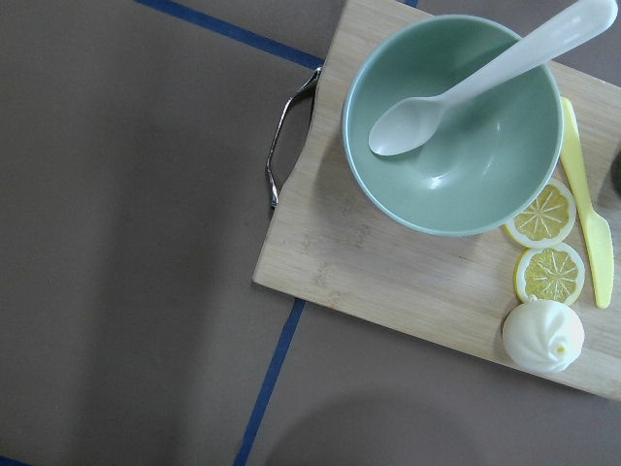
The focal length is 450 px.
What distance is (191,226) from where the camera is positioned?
1.162 feet

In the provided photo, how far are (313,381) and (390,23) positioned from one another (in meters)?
0.286

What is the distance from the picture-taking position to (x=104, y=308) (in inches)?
14.04

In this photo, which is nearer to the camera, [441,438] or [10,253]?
[10,253]

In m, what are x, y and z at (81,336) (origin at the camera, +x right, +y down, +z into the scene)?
(-0.183, 0.084, 0.358)

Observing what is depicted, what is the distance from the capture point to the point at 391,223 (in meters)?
0.351

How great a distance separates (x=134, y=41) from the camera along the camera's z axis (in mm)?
341

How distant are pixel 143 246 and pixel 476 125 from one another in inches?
10.52

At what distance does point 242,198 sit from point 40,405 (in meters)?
0.234

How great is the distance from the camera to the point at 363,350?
0.368 meters

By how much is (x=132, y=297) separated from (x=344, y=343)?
17.4 cm

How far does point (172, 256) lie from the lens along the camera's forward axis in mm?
355

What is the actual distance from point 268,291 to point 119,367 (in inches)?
5.28

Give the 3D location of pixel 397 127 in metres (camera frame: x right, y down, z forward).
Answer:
(0.060, -0.073, 0.313)

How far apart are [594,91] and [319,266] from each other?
0.256 meters

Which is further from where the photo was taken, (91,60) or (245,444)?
(245,444)

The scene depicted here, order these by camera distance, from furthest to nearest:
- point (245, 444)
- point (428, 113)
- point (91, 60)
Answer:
point (245, 444) → point (91, 60) → point (428, 113)

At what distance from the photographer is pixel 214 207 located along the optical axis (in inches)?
13.93

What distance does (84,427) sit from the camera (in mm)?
364

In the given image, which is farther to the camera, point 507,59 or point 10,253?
point 10,253

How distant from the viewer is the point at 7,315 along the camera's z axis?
0.354m

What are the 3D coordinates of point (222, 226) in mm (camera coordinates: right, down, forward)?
(-70, -4, 355)

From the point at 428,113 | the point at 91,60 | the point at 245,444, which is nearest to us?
the point at 428,113
